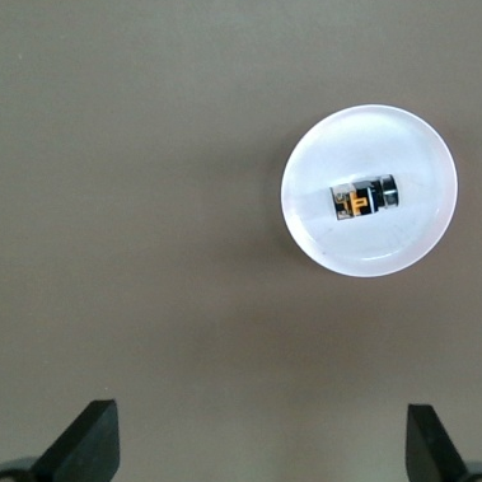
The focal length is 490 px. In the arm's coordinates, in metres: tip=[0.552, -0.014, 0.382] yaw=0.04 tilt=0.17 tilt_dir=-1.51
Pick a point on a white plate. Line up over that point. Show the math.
White plate: at (370, 140)
Spot straight below the gripper: (283, 194)
Offset right in the image ≈ 0.092 m
Offset up in the image ≈ 0.053 m
Image right, in the arm's axes = (cos(yaw), sin(yaw)) = (cos(0.04), sin(0.04)) = (0.999, 0.040)
Image up, in the arm's axes = (-sin(yaw), cos(yaw)) = (-0.040, 0.999)
Move = offset right × image right + offset up × image up = 0.092 × (0.999, 0.040) + 0.053 × (-0.040, 0.999) = (0.090, 0.057) m
Goal = tip + move = (0.552, -0.014) + (0.090, 0.057) = (0.642, 0.043) m
Distance to move = √(0.090² + 0.057²) = 0.107 m
Already lined up (within 0.02 m)? 0.107 ≥ 0.02, so no
